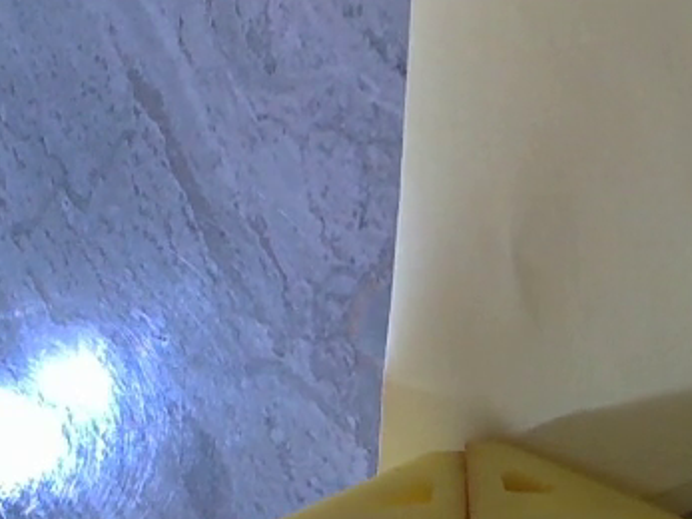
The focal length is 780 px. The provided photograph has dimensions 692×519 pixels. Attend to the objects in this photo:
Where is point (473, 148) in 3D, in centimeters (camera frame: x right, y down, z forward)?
(1.4, -1.2, 8.5)

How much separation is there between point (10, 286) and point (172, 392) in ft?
0.196

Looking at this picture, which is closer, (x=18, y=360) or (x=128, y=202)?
(x=128, y=202)

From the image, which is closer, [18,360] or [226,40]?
[226,40]

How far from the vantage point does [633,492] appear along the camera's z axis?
0.081m

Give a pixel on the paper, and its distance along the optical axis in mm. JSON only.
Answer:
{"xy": [679, 114], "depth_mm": 67}

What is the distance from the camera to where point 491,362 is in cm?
8.9

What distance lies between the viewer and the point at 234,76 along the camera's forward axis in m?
0.112

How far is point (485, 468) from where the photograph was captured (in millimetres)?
85

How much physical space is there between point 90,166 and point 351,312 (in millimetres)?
66

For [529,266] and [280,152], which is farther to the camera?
[280,152]

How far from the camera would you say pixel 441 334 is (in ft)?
0.308

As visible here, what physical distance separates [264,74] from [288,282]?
29 mm

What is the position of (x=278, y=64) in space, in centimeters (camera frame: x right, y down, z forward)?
(-0.9, -2.6, 10.5)

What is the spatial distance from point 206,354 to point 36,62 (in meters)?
0.066

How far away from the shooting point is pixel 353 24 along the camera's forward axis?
9.4 centimetres

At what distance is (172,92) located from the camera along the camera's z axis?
0.406 feet

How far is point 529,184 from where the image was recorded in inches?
3.18
